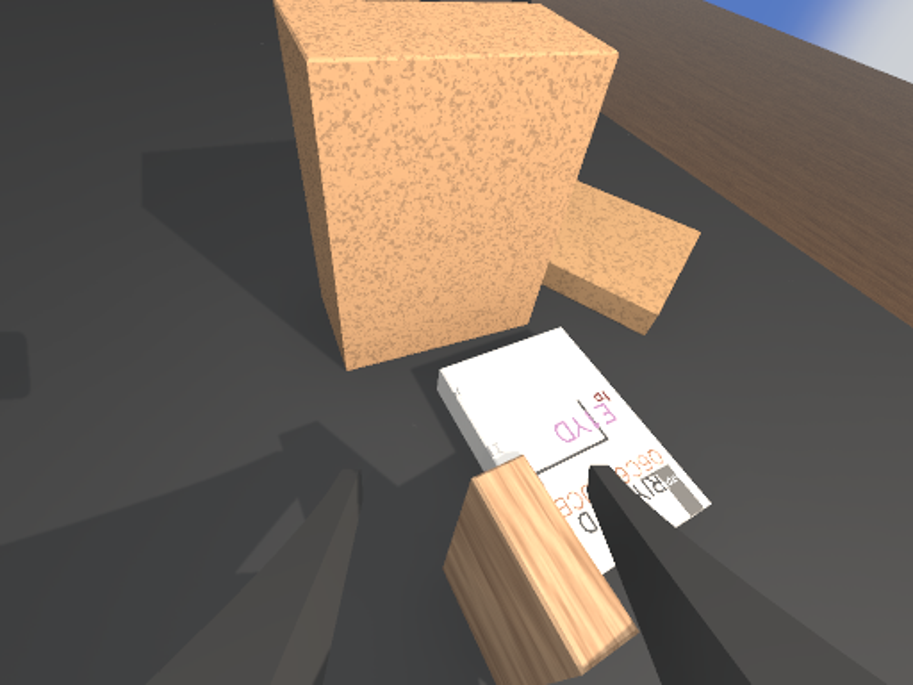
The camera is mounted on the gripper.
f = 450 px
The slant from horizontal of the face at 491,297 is 90°.
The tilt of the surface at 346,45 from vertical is 90°.
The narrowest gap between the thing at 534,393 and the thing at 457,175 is 2.0 centimetres.
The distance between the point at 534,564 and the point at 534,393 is 11.7 centimetres.
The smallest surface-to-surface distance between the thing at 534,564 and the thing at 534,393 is 1.9 centimetres.
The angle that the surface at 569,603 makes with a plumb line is 90°.
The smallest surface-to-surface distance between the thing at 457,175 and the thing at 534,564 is 10.3 centimetres.
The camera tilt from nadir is 41°.
